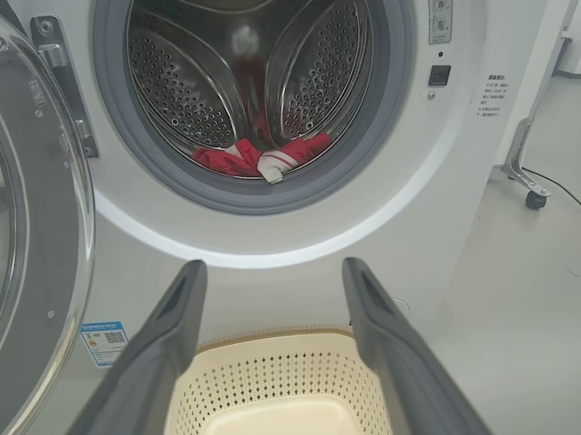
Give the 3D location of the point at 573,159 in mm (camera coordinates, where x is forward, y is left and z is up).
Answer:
(1314, -1054, 218)

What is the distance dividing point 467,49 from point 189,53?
1.515 ft

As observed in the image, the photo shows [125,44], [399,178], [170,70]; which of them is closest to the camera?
[125,44]

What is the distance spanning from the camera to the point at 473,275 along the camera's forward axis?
76.1 cm

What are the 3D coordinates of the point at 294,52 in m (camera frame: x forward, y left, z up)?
(0.588, -0.007, 0.286)

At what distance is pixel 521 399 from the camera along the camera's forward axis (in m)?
0.527

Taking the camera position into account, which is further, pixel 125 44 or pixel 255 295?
pixel 255 295

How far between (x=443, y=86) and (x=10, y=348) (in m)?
0.435

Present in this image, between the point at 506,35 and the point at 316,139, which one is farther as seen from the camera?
the point at 316,139

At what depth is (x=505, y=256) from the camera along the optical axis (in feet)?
2.713

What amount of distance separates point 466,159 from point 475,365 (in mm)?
368

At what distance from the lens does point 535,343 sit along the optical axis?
619 mm

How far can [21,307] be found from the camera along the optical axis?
0.226 metres

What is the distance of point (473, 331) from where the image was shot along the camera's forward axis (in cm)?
63.5

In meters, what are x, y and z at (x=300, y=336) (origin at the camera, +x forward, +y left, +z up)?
(0.444, -0.012, -0.152)

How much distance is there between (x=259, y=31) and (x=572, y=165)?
1274mm

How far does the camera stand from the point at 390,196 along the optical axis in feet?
1.397

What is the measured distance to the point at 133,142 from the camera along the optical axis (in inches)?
13.27

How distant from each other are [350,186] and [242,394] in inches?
12.16

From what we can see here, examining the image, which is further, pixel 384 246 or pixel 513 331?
pixel 513 331

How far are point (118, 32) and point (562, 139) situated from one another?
5.776 feet

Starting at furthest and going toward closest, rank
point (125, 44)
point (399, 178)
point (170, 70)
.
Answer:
point (170, 70), point (399, 178), point (125, 44)

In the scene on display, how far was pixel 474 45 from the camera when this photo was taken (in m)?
0.333
